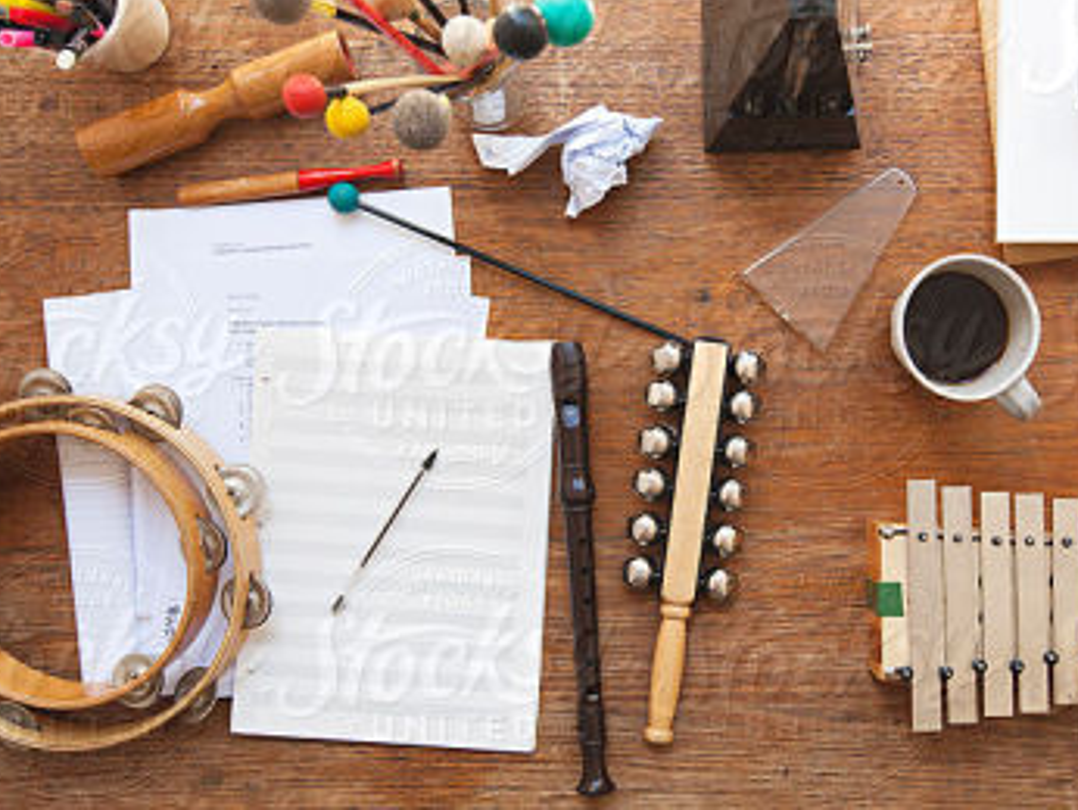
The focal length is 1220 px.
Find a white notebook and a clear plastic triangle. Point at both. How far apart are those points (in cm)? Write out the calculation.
White notebook: at (431, 559), depth ≈ 87.2 cm
Clear plastic triangle: at (833, 257), depth ≈ 86.9 cm
Difference across the image ≈ 35.9 cm
Depth difference = 87.2 - 86.9 = 0.3 cm
Total distance = √(difference across the image² + depth difference²) = √(35.9² + 0.3²) = 35.9 cm
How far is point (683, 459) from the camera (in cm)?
84.3
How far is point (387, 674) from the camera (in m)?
0.870
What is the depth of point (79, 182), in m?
0.880
